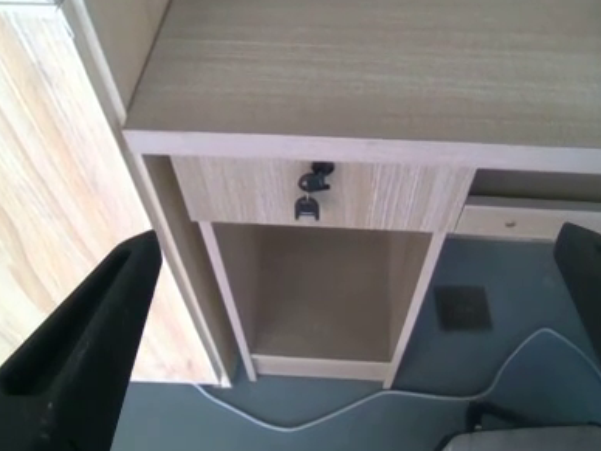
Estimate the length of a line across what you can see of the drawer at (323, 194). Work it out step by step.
Physical size ≈ 28.2 cm
Edge pixels: (182, 189), (464, 199)
Size in pixels = √((464 - 182)² + (199 - 189)²) = 282 px
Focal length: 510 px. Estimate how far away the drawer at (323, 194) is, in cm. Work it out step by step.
Depth = focal length · physical size / size in pixels = 510 · 28.2 / 282 = 51.0 cm
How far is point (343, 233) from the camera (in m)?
1.09
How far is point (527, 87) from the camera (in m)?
0.47
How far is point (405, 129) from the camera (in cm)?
43.4
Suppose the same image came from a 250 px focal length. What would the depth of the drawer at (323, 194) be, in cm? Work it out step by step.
Depth = focal length · physical size / size in pixels = 250 · 28.2 / 282 = 25.0 cm
